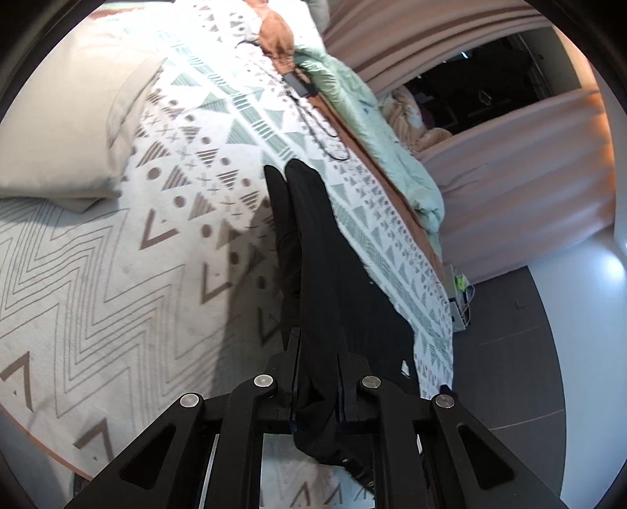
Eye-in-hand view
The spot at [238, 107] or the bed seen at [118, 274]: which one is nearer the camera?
The bed seen at [118, 274]
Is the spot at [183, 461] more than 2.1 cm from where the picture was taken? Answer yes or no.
Yes
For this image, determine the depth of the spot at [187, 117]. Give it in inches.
About 10.6 in
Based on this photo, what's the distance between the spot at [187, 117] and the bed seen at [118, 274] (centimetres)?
About 25.6 cm
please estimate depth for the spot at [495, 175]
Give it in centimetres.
About 120.4 cm
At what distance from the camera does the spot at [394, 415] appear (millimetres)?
About 60 mm
